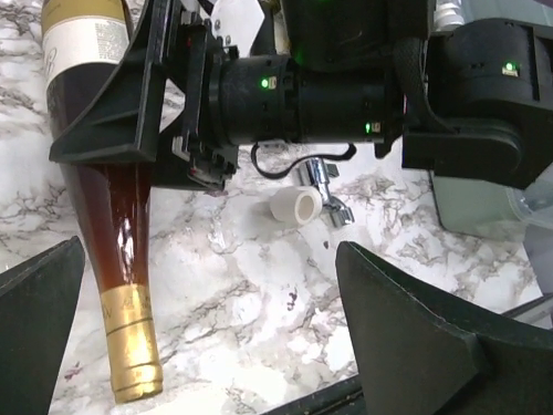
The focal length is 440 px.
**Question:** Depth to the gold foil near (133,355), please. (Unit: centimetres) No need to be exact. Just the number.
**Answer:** 24

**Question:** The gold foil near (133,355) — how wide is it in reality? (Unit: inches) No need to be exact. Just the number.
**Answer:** 1

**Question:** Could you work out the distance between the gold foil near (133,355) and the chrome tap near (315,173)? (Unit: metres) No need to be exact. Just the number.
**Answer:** 0.30

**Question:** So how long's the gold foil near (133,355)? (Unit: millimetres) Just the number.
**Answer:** 63

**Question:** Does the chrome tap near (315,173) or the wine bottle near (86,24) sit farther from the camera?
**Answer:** chrome tap

